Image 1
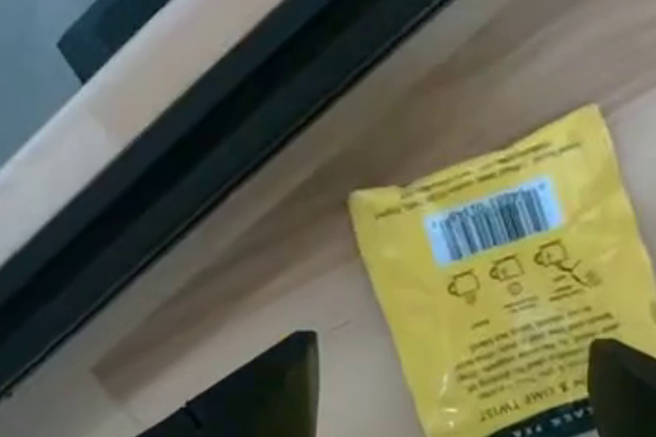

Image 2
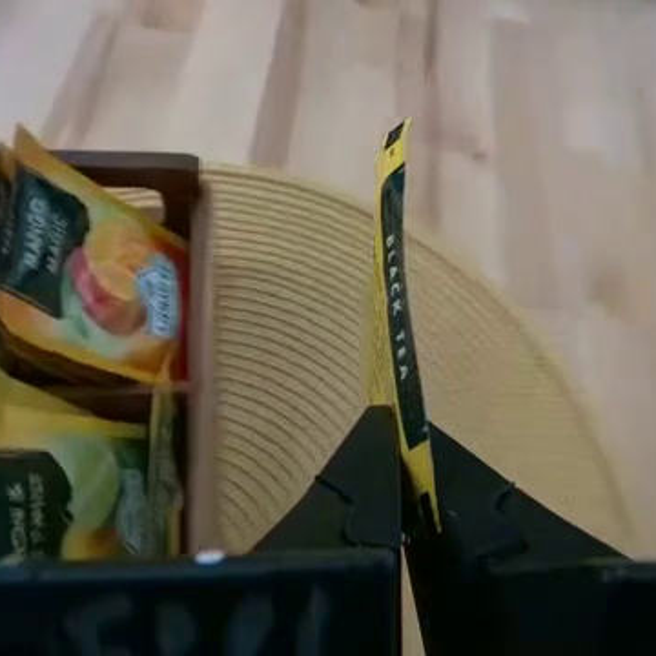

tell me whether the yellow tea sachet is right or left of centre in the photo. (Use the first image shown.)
right
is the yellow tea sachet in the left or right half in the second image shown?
left
